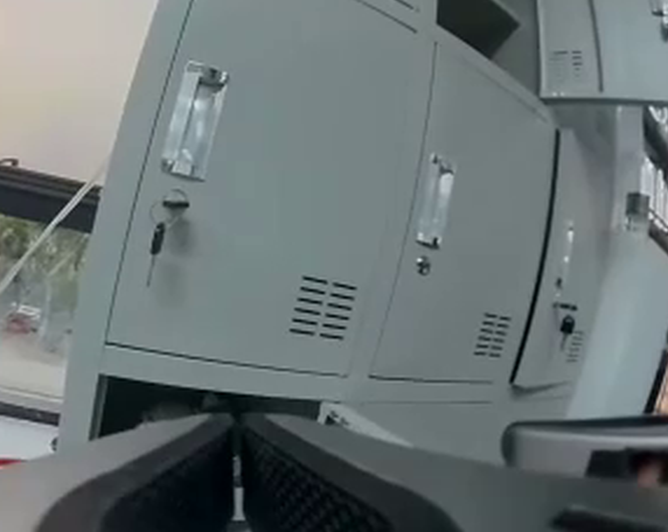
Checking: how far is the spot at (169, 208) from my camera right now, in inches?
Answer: 10.5
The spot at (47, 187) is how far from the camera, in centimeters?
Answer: 71.2
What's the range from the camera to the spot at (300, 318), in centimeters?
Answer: 36.0
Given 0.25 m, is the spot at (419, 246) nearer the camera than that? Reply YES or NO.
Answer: NO
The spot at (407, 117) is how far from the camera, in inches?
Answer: 15.5
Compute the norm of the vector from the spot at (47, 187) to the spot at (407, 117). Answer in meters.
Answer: 0.893
